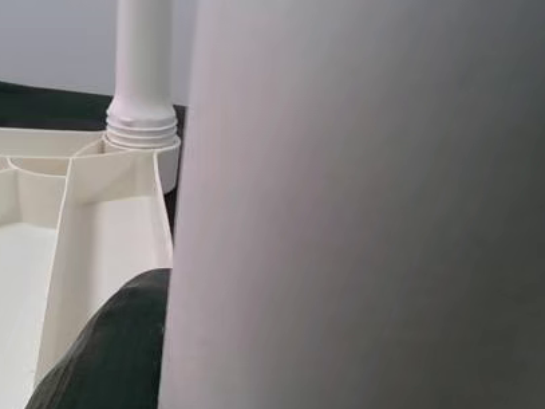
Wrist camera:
What is the distance between the camera and the spot at pixel (422, 358)? Use centimetres. Leave out the unit.
Answer:
5.5
What is the distance between the camera and the leg near (411, 258)? Use centimetres. Leave out the unit.
Answer:
5.2
Camera-to-spot at pixel (245, 361) range? Use centimetres. Leave out the unit.
Answer:
5.9
how far away is the spot at pixel (126, 187) from the camera in this shot
Use centimetres. Leave out the unit.
Answer:
32.6
how far the leg near (411, 258) from the spot at pixel (422, 358)
Use centimetres. Leave out the unit.
Answer:
1.1
